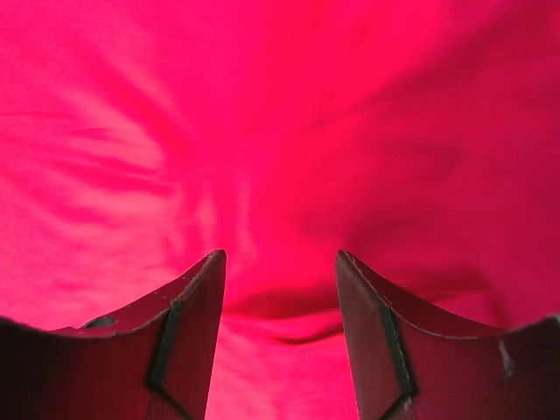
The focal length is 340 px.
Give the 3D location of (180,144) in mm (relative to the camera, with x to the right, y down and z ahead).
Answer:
(-55, -37, 184)

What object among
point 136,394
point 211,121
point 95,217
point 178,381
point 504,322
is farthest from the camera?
point 95,217

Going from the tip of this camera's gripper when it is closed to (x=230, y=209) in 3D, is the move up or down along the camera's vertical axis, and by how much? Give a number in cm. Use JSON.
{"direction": "up", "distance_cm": 2.2}

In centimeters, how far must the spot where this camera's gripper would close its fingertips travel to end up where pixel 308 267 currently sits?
2.8

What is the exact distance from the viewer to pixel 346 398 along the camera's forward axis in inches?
7.30

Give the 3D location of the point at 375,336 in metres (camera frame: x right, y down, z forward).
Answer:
(0.024, 0.032, 0.089)

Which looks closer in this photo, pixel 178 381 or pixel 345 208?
pixel 178 381

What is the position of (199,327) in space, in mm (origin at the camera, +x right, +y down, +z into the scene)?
(-26, 35, 106)

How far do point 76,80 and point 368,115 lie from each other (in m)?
0.178

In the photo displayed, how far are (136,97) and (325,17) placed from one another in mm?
112

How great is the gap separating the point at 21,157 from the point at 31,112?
0.134 feet

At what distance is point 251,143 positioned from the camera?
0.165 metres

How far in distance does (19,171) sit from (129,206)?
11.4 cm

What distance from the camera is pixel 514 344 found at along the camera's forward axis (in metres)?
0.041

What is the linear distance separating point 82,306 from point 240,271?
16.7cm

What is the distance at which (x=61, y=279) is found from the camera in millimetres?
276

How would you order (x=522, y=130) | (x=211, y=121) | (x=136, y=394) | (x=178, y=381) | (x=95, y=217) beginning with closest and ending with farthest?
(x=136, y=394)
(x=178, y=381)
(x=522, y=130)
(x=211, y=121)
(x=95, y=217)

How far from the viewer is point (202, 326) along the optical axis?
0.356 feet

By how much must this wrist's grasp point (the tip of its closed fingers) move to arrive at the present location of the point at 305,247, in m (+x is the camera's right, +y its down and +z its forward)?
(0.013, -0.003, 0.020)

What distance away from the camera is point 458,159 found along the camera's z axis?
0.129 meters

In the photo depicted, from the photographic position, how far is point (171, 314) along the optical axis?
8.3 centimetres

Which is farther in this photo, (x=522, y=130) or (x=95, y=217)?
(x=95, y=217)

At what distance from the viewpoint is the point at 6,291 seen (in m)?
0.322

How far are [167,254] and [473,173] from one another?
173 millimetres

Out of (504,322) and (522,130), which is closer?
(522,130)

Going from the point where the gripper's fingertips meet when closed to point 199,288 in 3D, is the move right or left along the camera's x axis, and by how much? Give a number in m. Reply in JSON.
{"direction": "left", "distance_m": 0.024}

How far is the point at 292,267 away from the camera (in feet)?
0.578
